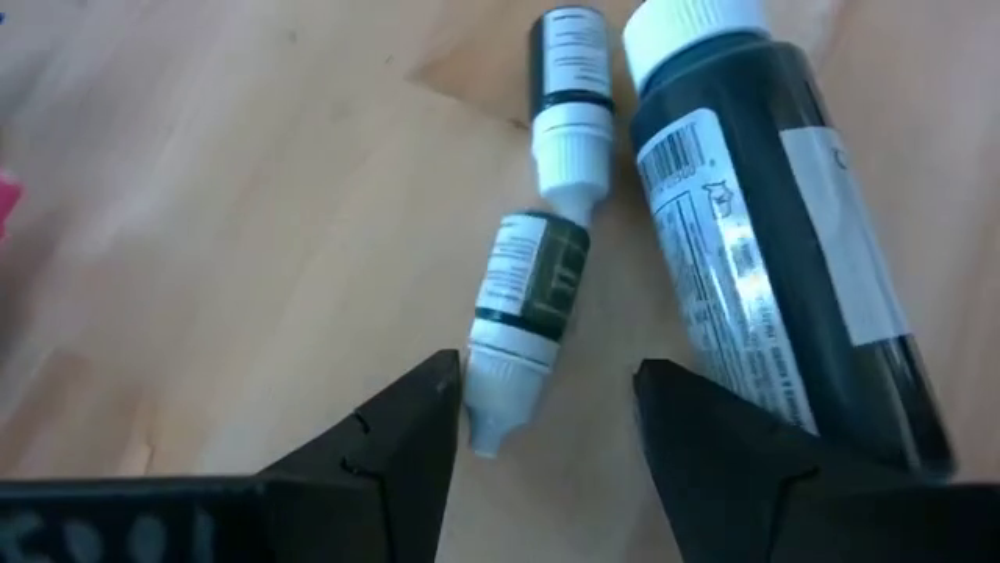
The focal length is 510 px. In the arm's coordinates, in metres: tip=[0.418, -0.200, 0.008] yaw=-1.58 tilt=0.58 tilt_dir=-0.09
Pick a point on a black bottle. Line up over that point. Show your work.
Black bottle: at (803, 343)
Where the gripper would land: (551, 374)
Gap right in the image ~ 0.030 m
Gap up in the image ~ 0.002 m
Image right, in the arm's axes = (cos(yaw), sin(yaw)) = (cos(-1.58), sin(-1.58)) = (-0.009, -1.000)
Image up, in the arm's axes = (-sin(yaw), cos(yaw)) = (1.000, -0.009)
Move = gap right * image right + gap up * image up = 0.030 * (-0.009, -1.000) + 0.002 * (1.000, -0.009) = (0.002, -0.030) m
New position = tip + move = (0.418, -0.200) + (0.002, -0.030) = (0.420, -0.230) m
Distance to move = sqrt(0.002**2 + (-0.030)**2) = 0.030 m
Lined up already (within 0.02 m)? 0.030 >= 0.02, so no
